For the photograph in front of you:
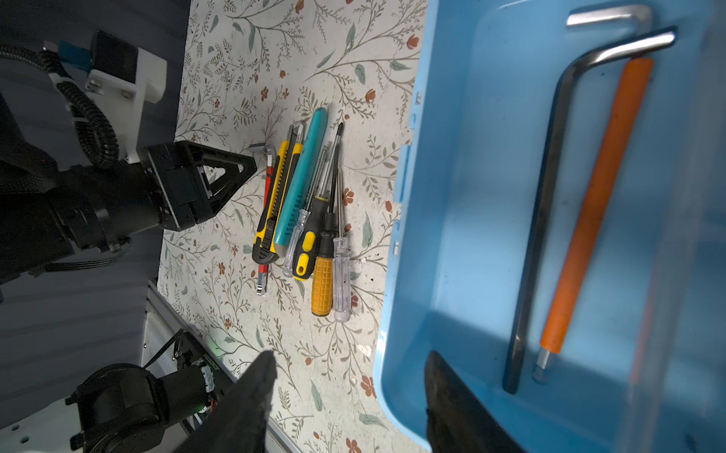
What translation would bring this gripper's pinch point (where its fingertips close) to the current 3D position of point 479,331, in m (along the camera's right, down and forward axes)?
(0.093, 0.023, 0.087)

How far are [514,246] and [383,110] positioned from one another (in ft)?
0.499

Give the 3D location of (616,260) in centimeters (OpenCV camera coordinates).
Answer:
(14.9, 2.1, 14.2)

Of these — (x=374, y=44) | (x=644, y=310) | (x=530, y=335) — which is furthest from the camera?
(x=374, y=44)

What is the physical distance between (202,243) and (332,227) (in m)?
0.293

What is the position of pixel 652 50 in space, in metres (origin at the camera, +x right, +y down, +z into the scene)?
(0.157, -0.083, 0.132)

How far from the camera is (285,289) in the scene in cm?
31.0

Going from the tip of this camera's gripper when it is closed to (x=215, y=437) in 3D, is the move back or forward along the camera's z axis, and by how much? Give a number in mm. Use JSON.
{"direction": "back", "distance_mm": 36}

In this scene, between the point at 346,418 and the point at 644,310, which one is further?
the point at 346,418

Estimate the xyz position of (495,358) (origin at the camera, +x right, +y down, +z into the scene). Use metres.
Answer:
(0.100, 0.089, 0.175)

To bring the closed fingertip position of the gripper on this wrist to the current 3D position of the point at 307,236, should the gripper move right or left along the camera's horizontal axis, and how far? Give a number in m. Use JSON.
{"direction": "left", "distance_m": 0.043}

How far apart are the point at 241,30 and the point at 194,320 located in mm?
447

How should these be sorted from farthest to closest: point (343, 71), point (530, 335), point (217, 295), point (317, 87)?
point (217, 295), point (317, 87), point (343, 71), point (530, 335)

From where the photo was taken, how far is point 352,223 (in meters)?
0.254

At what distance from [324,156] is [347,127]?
37 millimetres

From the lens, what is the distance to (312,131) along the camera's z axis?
0.869 ft

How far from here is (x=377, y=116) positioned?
9.46 inches

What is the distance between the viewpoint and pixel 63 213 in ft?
0.566

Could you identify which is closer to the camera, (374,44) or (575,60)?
(575,60)

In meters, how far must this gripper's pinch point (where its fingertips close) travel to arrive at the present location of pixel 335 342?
0.181

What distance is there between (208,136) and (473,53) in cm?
41.2

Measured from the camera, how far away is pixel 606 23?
14.7 cm

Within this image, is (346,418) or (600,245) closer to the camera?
(600,245)

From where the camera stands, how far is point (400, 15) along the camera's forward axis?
229mm

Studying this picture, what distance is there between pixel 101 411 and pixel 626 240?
0.496 meters

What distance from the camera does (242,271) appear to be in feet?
1.189

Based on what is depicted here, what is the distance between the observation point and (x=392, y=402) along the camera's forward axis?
148 mm
